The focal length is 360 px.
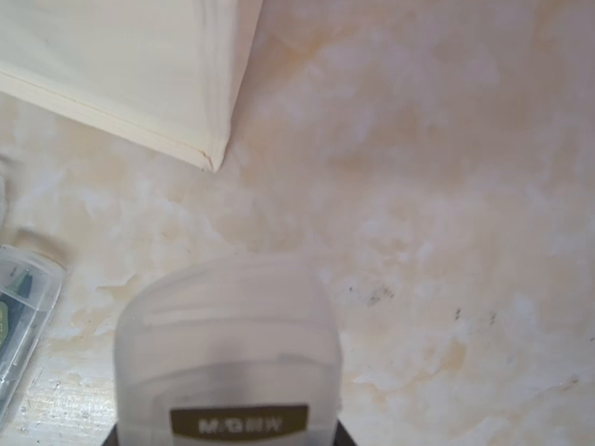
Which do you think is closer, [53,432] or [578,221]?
[53,432]

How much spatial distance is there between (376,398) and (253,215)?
0.446ft

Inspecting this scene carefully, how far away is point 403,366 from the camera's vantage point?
0.813ft

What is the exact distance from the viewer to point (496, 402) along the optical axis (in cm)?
26.0

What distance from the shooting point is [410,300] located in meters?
0.248

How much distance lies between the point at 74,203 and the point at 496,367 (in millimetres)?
287

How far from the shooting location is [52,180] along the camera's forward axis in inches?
7.96

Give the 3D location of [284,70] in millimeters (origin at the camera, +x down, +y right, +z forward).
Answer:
(-88, -10, 230)

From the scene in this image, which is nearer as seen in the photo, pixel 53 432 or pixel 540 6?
pixel 53 432

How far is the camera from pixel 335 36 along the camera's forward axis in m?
0.237

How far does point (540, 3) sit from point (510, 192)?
11.0 cm

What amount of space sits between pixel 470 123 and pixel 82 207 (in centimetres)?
24.9

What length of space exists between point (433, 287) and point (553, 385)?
0.099 meters

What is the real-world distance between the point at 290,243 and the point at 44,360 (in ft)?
0.563

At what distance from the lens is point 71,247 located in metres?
0.205

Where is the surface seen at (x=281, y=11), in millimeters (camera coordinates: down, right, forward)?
(-122, -12, 230)

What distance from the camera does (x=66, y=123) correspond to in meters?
0.203

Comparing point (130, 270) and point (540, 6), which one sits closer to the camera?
point (130, 270)

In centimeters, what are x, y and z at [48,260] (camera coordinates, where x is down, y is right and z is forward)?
(2.2, -15.4, 19.9)

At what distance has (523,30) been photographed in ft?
0.856

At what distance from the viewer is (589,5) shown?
10.59 inches
